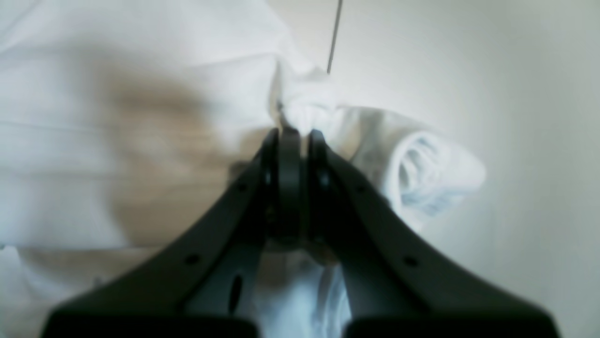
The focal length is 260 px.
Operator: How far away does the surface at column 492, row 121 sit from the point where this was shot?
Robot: 137 mm
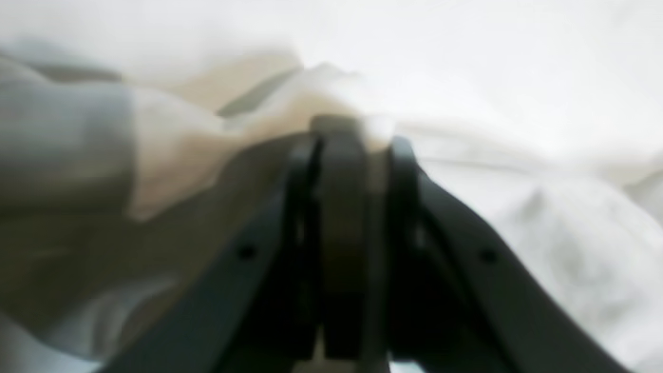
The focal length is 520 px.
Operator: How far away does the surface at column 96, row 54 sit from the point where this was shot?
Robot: 125 mm
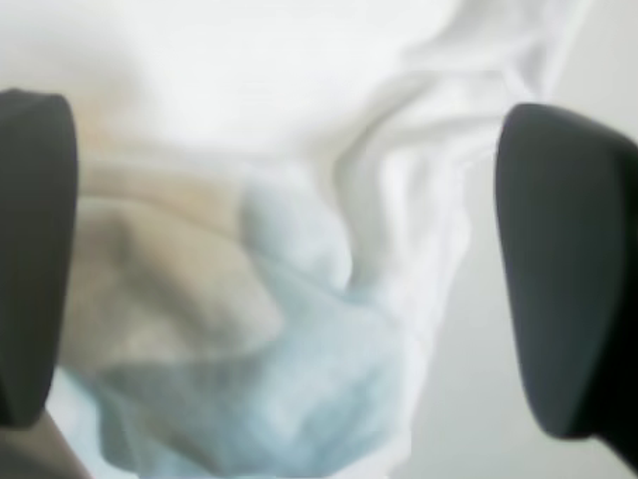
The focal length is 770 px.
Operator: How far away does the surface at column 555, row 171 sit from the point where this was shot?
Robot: 90 mm
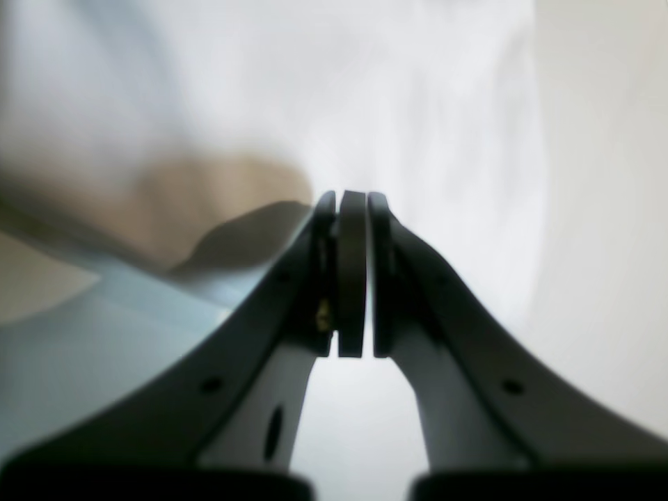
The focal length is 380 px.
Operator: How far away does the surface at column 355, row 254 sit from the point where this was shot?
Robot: 93 mm
